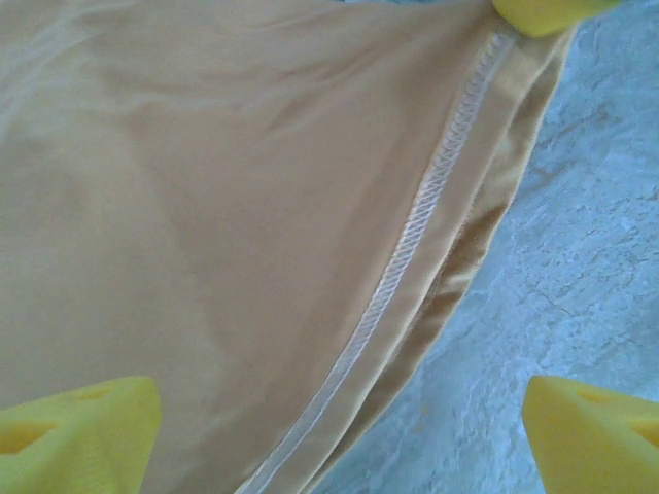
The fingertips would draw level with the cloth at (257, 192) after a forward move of 12.6 centimeters.
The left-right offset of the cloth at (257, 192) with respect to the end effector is 4.1 centimeters to the left.
